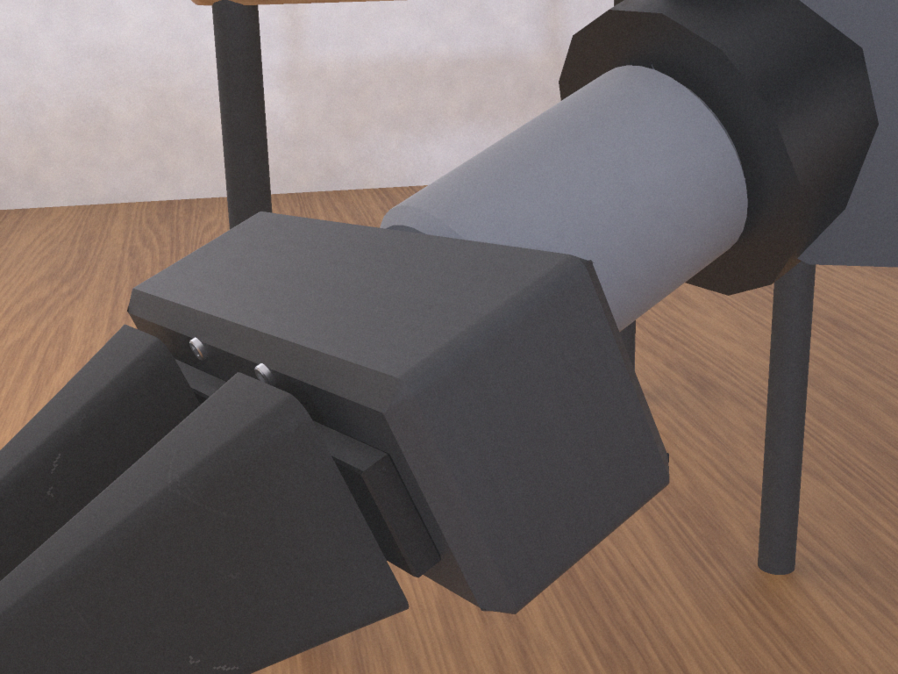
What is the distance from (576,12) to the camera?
2.447 m

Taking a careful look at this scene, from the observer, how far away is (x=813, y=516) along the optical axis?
102.5 centimetres

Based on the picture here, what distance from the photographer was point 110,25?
229.3 centimetres

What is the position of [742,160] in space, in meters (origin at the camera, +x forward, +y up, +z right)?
(0.280, 0.040, 0.067)

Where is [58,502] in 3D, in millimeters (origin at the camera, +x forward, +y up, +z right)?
(248, -33, -79)

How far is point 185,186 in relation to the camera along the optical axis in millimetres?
2406

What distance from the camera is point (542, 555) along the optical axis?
0.208 metres

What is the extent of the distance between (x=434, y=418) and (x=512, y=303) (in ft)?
0.076

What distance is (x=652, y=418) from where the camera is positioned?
0.222 metres

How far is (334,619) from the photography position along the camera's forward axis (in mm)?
215

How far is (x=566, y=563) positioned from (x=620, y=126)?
10.4 cm

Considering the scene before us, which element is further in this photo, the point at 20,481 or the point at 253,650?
the point at 20,481

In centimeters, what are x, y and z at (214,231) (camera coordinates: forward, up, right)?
(212.9, 18.4, -40.8)

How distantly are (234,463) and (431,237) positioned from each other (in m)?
0.066

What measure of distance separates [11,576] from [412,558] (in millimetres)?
67

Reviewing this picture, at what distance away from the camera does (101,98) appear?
2.328 metres

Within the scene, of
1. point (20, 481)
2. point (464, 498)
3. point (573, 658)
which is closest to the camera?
point (464, 498)

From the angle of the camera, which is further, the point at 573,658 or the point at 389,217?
the point at 573,658

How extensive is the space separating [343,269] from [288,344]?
2.8cm

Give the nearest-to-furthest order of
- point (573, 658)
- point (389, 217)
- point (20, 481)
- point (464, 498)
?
point (464, 498) → point (20, 481) → point (389, 217) → point (573, 658)

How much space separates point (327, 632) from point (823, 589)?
0.768 metres

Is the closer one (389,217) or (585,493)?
(585,493)

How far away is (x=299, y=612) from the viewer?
0.698 ft
